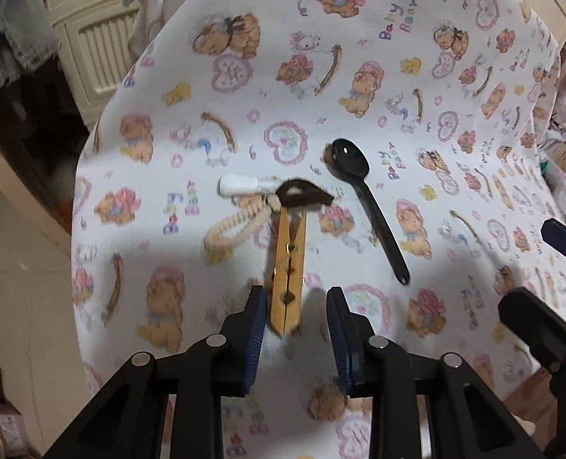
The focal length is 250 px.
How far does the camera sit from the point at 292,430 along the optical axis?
0.096 meters

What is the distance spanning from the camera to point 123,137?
0.140 m

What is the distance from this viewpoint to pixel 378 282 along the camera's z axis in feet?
0.463

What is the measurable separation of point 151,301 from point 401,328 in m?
0.142

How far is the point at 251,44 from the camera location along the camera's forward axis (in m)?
0.112

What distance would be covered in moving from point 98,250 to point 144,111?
0.296ft

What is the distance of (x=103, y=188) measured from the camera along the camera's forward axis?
0.478 feet

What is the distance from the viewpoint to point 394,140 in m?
0.201

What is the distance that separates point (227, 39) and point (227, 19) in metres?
0.013

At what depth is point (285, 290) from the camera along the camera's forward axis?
121mm

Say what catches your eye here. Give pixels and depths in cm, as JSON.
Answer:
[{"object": "wooden clothespin", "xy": [289, 267], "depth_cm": 12.6}, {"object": "cloth", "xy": [377, 56], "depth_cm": 13.9}]

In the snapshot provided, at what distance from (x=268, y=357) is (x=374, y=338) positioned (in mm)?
60

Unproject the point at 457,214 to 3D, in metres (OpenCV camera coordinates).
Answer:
(0.146, -0.012, 0.176)

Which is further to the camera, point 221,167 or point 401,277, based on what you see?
point 221,167

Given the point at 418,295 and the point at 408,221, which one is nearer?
the point at 418,295

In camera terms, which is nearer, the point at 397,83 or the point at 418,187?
the point at 397,83

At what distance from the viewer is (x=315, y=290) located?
135 mm

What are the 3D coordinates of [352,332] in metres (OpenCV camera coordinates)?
(0.025, 0.037, 0.084)
